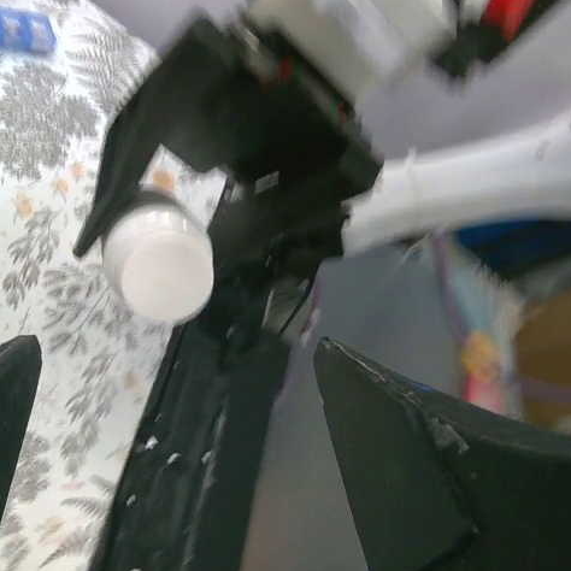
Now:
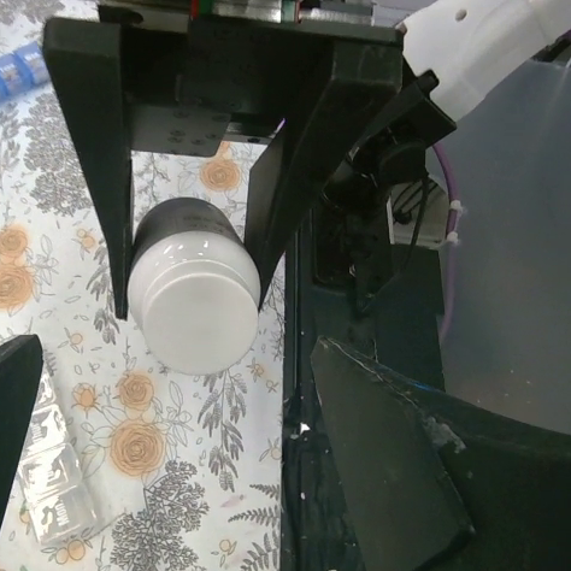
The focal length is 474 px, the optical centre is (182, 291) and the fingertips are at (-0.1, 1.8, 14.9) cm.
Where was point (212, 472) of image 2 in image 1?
[62, 454]
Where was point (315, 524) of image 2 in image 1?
[132, 528]
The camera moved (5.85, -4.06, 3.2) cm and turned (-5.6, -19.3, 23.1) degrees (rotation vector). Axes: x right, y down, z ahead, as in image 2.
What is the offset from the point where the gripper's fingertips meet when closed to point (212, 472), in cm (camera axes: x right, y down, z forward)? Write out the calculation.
Same point in image 1: (62, 454)
Lens distortion: small
With the camera's turn undone = (62, 454) rotated by (5.6, 19.3, -23.1) degrees = (283, 405)
Shift in x = 283 - 212 = 71 px
Pixels from centre = 283 - 182 = 101 px
Depth = (focal length * move right - pixels from centre * move ahead) / shift = (474 * 5.85 - 101 * 3.2) / 71 = (2772.9 - 323.2) / 71 = 2449.7 / 71 = 34.5 cm
Right of the camera = (x - centre x) * depth / focal length = (212 - 182) * 34.5 / 474 = 2.2 cm
Down from the camera = (y - centre y) * depth / focal length = (472 - 291) * 34.5 / 474 = 13.2 cm
Offset = (right, down, depth) - fingertips = (2.2, 13.2, 34.5) - (-0.1, 1.8, 14.9) = (2.3, 11.4, 19.6) cm
Would closing now pinch that exact spot? no
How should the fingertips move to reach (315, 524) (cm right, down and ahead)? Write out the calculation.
Same point in image 1: (132, 528)
Lens distortion: small
With the camera's turn undone = (132, 528) rotated by (5.6, 19.3, -23.1) degrees = (379, 453)
Shift in y = 453 - 524 = -71 px
Pixels from centre = 453 - 291 = 162 px
Depth = (focal length * move down - pixels from centre * move ahead) / shift = (474 * (-4.06) - 162 * 3.2) / (-71) = (-1924.44 - 518.4) / (-71) = -2442.84 / (-71) = 34.4 cm
Right of the camera ≈ 9.8 cm
Down from the camera ≈ 17.1 cm
Offset = (right, down, depth) - fingertips = (9.8, 17.1, 34.4) - (-0.1, 1.8, 14.9) = (9.9, 15.3, 19.5) cm
Would closing now pinch that exact spot? no
